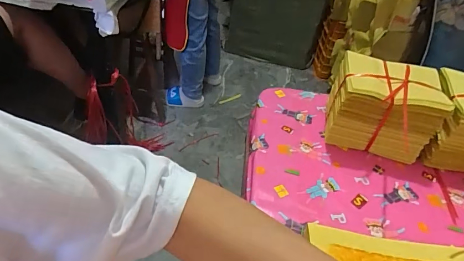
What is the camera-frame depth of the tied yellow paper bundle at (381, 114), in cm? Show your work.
Edges: (332, 84), (451, 113)
True size parallel to the image plane ≈ 22.5 cm
Size in pixels = √((451 − 332)² + (113 − 84)²) = 122 px
Focal length ≈ 340 px
Depth = focal length × true size ÷ size in pixels = 340 × 22.5 ÷ 122 = 62.7 cm
